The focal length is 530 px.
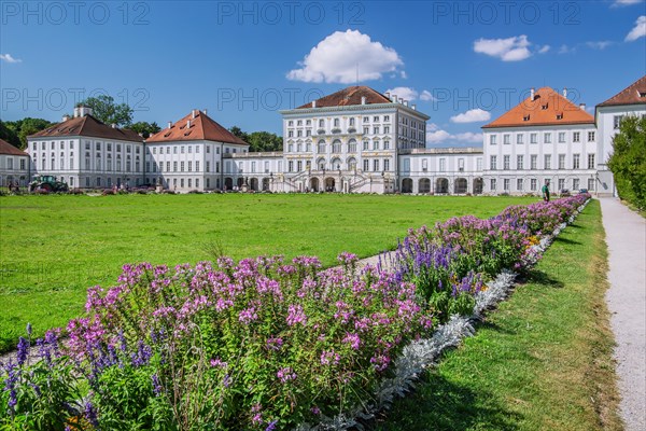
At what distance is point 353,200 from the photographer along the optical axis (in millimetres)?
49750

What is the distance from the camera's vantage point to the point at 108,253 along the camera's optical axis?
12.9 meters

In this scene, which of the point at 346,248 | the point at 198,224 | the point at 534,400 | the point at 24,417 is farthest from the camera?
the point at 198,224

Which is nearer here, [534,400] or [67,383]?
[67,383]

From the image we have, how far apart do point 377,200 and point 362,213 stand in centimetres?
2086

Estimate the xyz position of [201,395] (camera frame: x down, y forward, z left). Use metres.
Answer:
(1.00, 2.94, 0.67)

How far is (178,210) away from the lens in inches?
1254

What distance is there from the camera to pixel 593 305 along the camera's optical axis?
865cm

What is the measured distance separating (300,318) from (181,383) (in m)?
1.00

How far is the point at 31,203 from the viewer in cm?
3931

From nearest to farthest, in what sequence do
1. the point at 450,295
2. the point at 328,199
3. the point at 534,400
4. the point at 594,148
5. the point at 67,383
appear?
the point at 67,383
the point at 534,400
the point at 450,295
the point at 328,199
the point at 594,148

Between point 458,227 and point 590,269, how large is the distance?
3344 mm

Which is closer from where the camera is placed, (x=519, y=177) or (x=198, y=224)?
(x=198, y=224)

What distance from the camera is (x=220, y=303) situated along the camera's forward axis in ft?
12.9

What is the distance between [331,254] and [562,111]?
73.0 meters

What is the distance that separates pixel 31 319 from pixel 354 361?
5.00 meters

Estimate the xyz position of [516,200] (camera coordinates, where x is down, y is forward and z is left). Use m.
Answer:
(-1.37, 49.66, -18.19)

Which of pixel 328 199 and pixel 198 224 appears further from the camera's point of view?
pixel 328 199

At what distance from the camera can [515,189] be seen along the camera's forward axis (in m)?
78.1

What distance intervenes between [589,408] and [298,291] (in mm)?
2842

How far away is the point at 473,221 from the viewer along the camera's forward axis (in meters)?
11.0

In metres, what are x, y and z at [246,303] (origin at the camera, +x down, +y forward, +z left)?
(0.71, 4.25, 0.62)

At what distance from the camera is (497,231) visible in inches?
418
